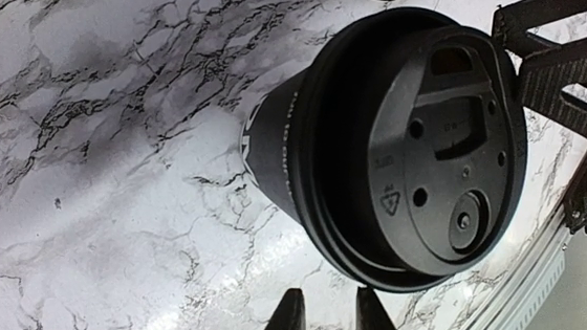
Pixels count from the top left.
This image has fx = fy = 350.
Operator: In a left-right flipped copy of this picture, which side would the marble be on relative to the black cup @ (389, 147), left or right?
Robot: right
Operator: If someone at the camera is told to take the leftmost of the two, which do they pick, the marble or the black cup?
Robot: the marble
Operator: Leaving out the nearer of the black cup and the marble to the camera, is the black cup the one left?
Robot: no
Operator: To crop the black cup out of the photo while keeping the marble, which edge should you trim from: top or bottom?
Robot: bottom
